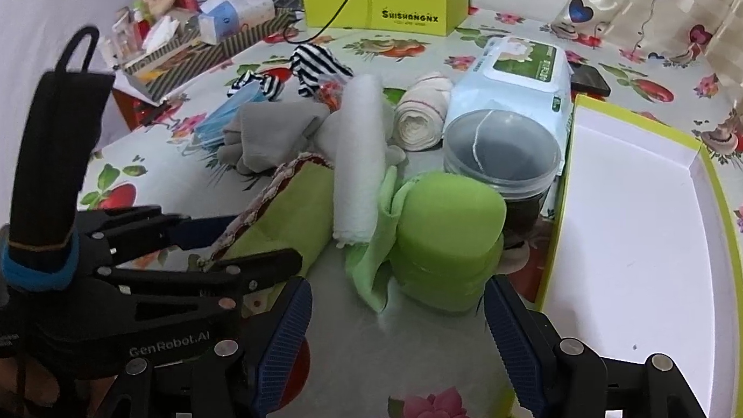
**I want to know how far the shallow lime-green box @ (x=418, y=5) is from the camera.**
44.2 cm.

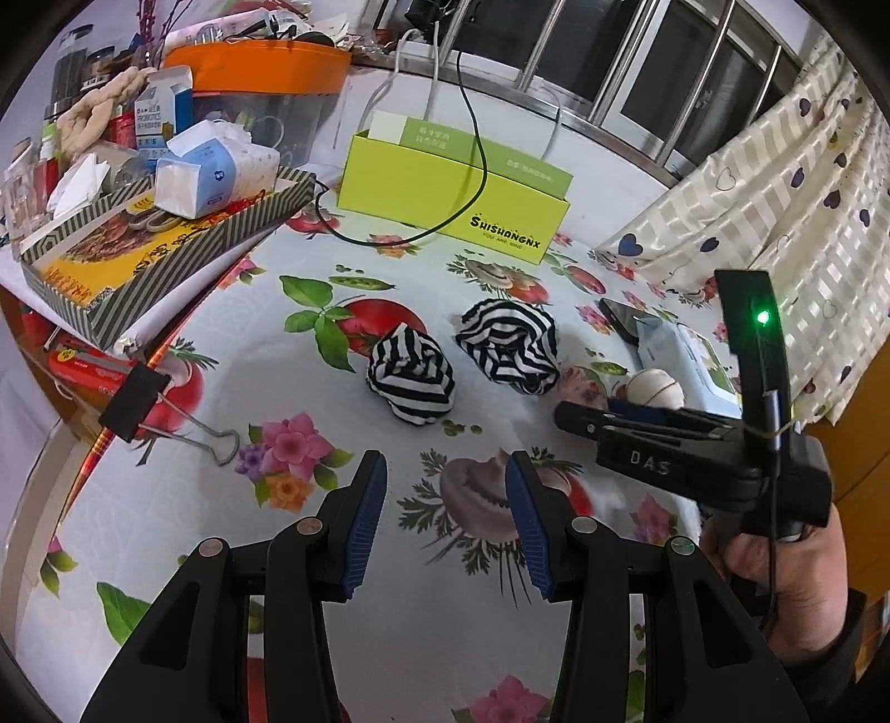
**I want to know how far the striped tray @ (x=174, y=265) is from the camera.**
19.3 cm.

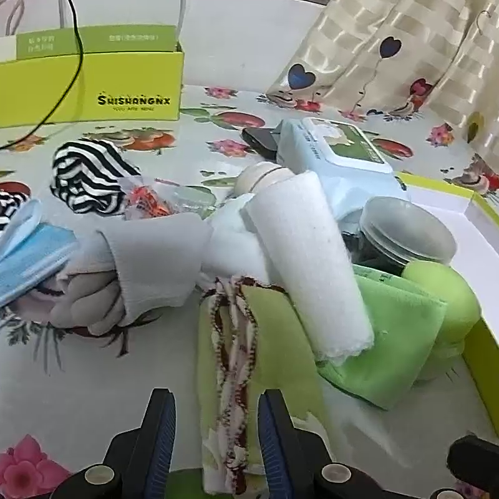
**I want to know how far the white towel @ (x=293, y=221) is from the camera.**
19.2 cm.

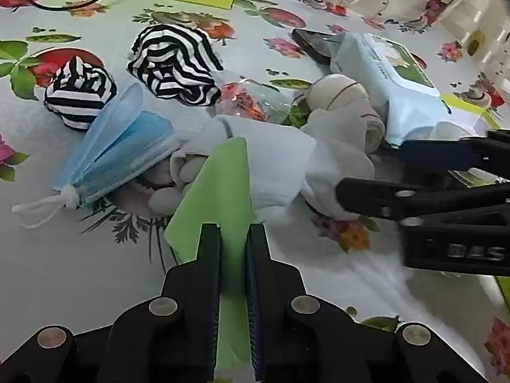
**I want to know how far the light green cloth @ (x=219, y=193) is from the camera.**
12.5 cm.

